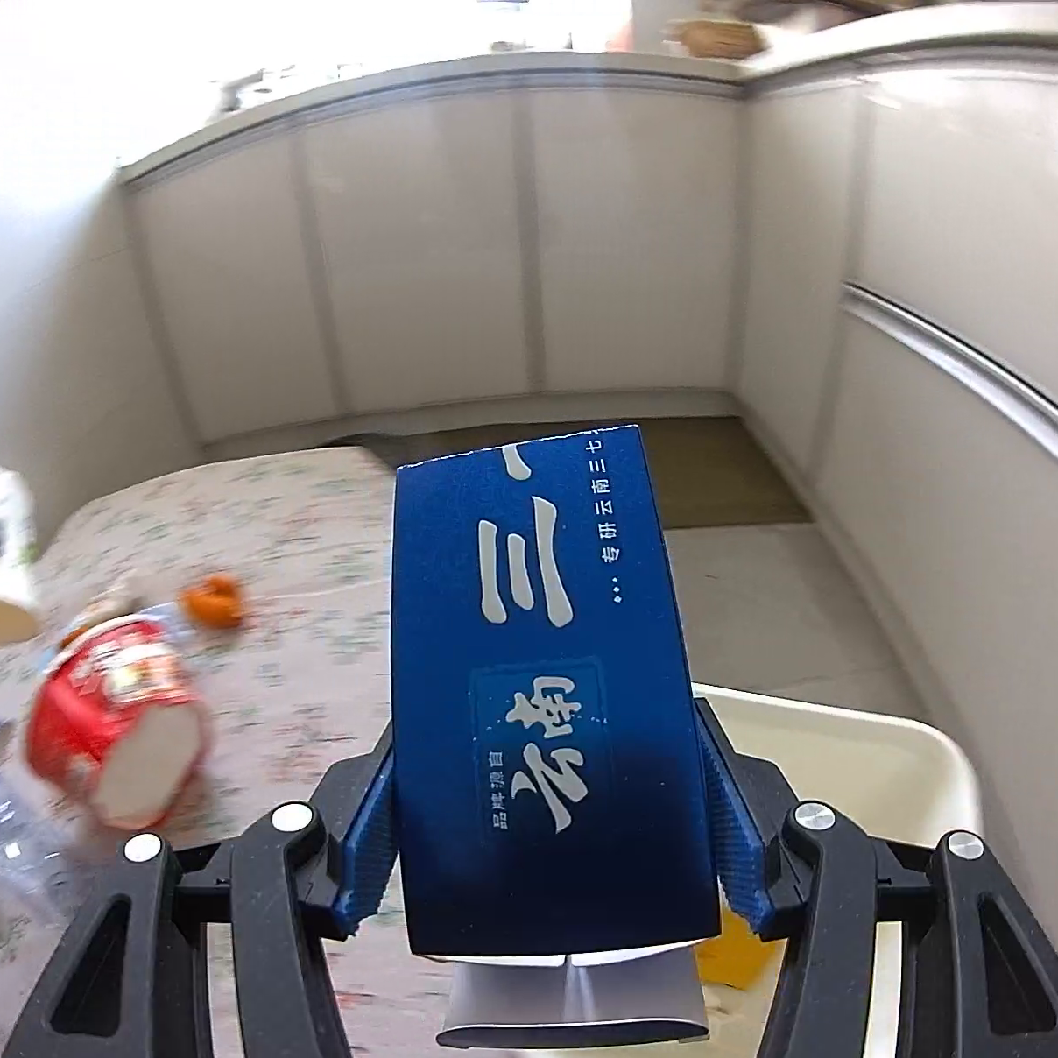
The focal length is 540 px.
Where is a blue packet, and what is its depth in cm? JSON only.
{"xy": [547, 752], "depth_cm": 9.2}
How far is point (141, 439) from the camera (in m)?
0.83
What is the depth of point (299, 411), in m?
1.02
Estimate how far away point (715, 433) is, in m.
1.07
